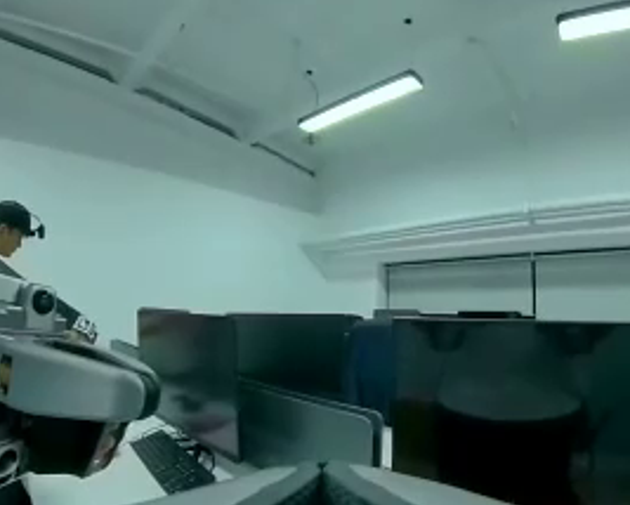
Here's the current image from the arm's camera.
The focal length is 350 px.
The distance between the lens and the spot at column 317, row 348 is 1.03 meters.
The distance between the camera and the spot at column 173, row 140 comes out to 3.68 meters.
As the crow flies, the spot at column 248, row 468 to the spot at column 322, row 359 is 0.40 meters.
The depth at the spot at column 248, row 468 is 0.94 meters.
